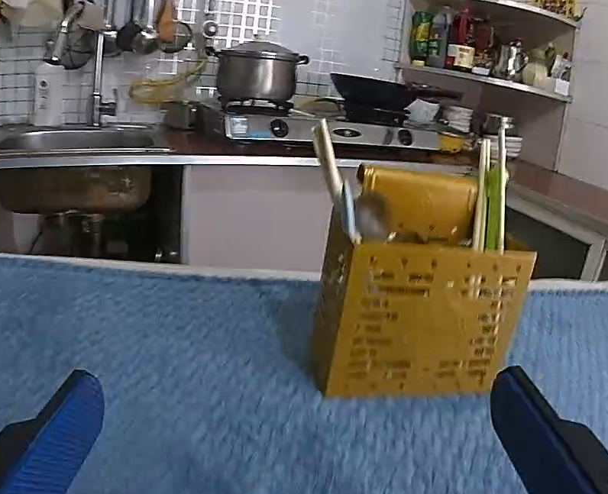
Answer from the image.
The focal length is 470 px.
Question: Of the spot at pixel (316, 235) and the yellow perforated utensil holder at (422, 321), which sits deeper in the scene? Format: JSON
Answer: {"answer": "spot at pixel (316, 235)"}

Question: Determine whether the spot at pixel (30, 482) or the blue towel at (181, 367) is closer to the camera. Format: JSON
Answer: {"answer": "spot at pixel (30, 482)"}

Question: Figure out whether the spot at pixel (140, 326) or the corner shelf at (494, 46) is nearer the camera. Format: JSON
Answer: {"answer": "spot at pixel (140, 326)"}

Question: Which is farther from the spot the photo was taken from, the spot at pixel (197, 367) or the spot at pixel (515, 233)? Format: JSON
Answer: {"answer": "spot at pixel (515, 233)"}

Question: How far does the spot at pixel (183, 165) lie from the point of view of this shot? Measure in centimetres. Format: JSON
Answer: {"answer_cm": 114}

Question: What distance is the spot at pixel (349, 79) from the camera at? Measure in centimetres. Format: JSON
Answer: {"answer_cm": 146}

